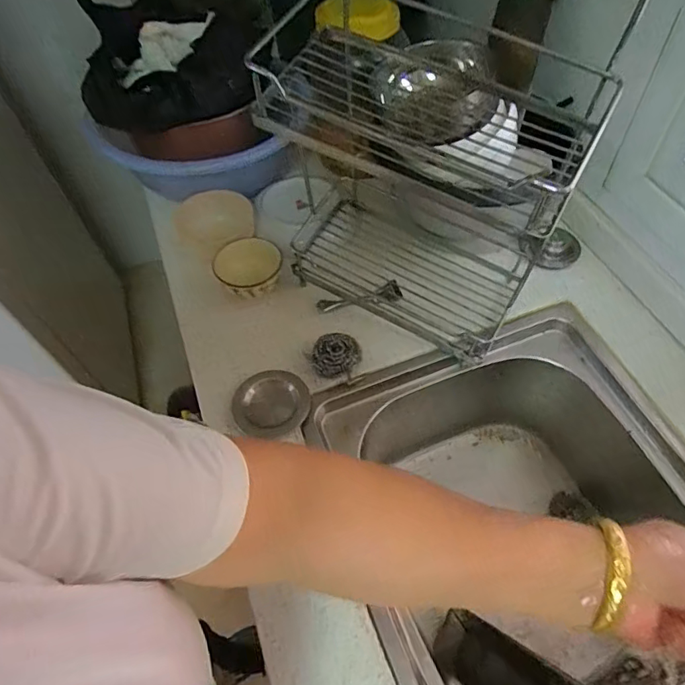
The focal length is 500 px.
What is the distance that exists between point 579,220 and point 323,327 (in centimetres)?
41.2

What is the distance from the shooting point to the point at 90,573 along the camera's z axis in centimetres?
21.7

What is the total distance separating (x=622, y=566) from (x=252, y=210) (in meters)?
0.632

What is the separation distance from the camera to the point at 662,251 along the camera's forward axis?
2.085 feet

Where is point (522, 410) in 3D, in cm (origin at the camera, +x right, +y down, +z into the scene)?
(26.2, 9.9, 71.3)

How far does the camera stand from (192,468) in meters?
0.244

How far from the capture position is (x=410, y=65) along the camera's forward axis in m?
0.604

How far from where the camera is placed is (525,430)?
76.8 cm

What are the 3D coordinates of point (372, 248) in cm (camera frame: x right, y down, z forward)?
(4.5, -13.3, 71.2)

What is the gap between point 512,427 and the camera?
30.61 inches

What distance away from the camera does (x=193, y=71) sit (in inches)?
24.36

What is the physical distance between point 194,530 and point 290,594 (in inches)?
11.03

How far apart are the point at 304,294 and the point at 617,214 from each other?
448 mm

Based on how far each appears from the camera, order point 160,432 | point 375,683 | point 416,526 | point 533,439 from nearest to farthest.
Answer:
point 160,432, point 416,526, point 375,683, point 533,439

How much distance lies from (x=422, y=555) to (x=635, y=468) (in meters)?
0.550

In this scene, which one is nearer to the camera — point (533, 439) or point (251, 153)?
point (251, 153)

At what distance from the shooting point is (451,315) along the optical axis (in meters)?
0.659

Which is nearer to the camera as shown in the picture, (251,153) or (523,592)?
(523,592)

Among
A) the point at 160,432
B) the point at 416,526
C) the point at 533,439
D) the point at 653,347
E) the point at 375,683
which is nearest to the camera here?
the point at 160,432

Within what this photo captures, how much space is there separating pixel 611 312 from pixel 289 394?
17.94 inches

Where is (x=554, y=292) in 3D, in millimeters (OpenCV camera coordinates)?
(302, -72, 699)

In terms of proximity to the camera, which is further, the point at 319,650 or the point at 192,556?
the point at 319,650

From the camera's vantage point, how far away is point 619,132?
2.038 ft
